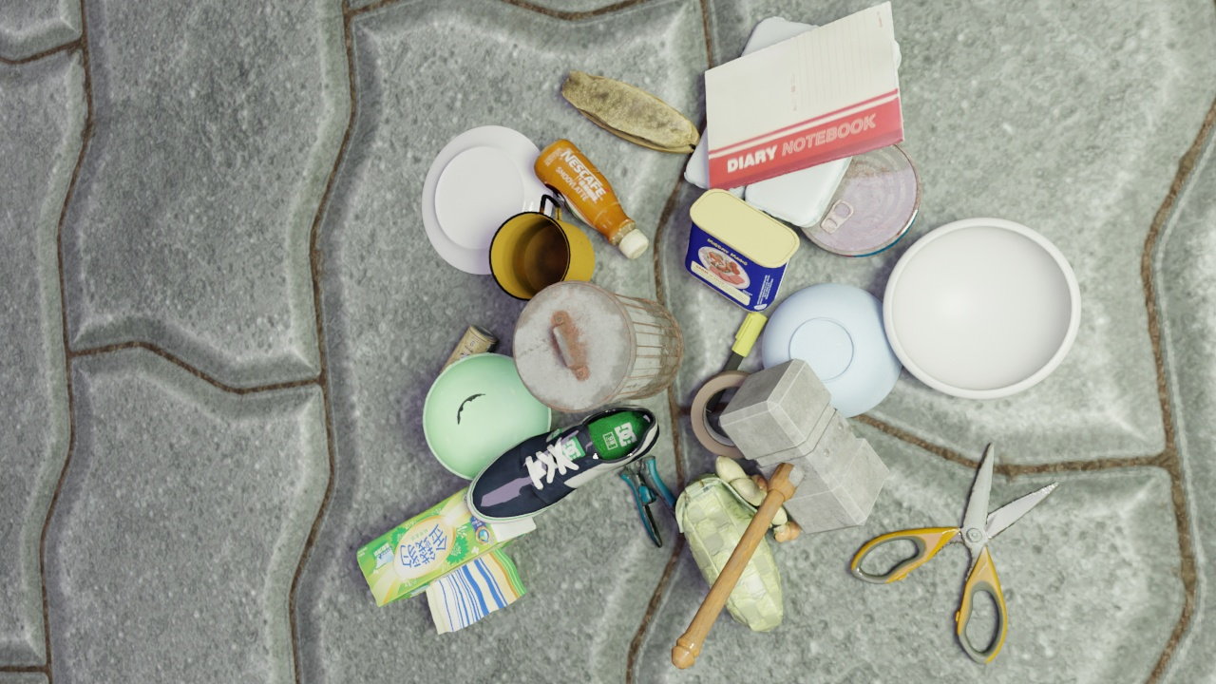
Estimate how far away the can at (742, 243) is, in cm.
93.9
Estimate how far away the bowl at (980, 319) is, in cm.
86.9
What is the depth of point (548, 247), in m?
0.978
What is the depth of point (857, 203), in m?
0.901
